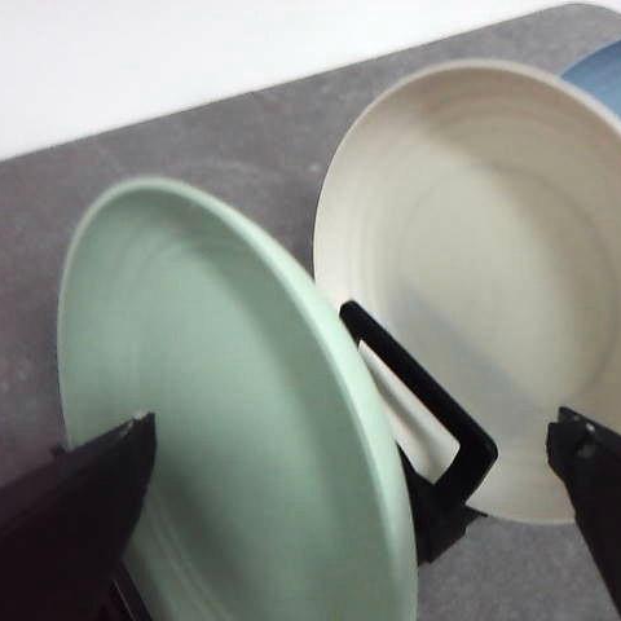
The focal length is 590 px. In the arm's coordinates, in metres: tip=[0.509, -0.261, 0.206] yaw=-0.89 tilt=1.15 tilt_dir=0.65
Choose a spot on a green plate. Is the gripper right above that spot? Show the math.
Green plate: pixel (224, 415)
Where the gripper would land: (340, 540)
Gap right in the image ≈ -0.045 m
Gap up in the image ≈ 0.059 m
Image right, in the arm's axes = (cos(yaw), sin(yaw)) = (cos(-0.89), sin(-0.89)) = (0.629, -0.777)
Image up, in the arm's axes = (-sin(yaw), cos(yaw)) = (0.777, 0.629)
Move = gap right · image right + gap up · image up = -0.045 · (0.629, -0.777) + 0.059 · (0.777, 0.629) = (0.018, 0.072) m
New position = tip + move = (0.509, -0.261) + (0.018, 0.072) = (0.527, -0.189) m
Length of the move = √(0.018² + 0.072²) = 0.074 m
Lined up (within 0.02 m)? 0.074 ≥ 0.02, so no
